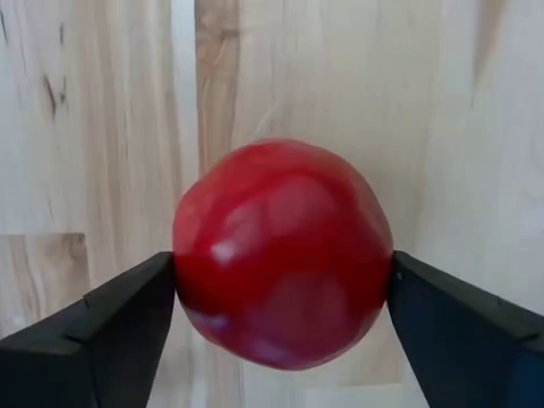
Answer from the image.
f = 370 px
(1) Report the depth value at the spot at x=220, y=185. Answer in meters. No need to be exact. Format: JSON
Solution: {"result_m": 0.09}
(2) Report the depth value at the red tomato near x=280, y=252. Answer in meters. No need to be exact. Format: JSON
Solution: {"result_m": 0.09}
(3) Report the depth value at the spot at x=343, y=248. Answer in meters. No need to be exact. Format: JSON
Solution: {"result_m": 0.09}
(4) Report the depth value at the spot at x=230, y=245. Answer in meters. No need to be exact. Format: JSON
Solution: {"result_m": 0.09}
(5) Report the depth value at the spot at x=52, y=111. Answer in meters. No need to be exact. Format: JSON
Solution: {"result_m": 0.12}
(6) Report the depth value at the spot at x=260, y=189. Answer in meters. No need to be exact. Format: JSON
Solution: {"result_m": 0.09}
